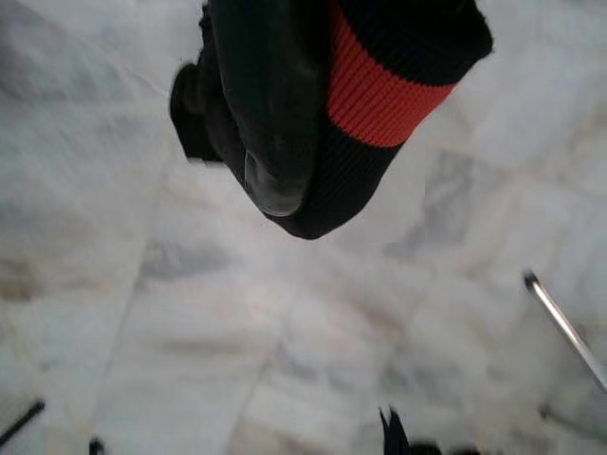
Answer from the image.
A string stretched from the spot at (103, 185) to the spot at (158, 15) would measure 29.4 centimetres.
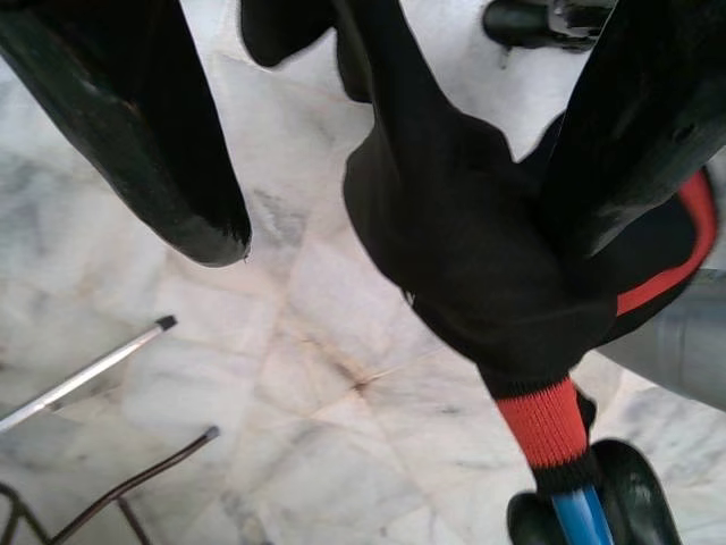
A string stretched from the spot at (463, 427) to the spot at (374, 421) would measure 19.8 centimetres.
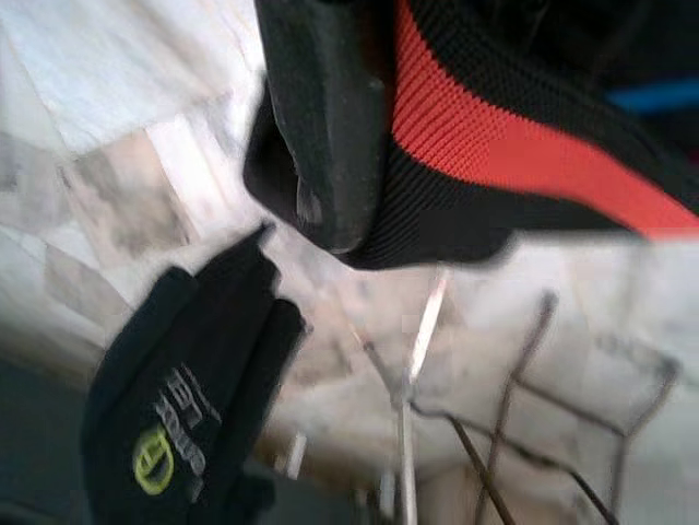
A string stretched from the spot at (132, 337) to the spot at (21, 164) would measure 79.6 centimetres.
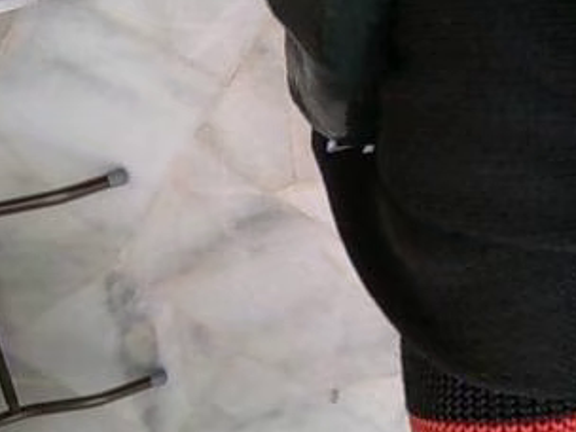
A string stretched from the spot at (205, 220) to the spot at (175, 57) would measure 25.7 centimetres.
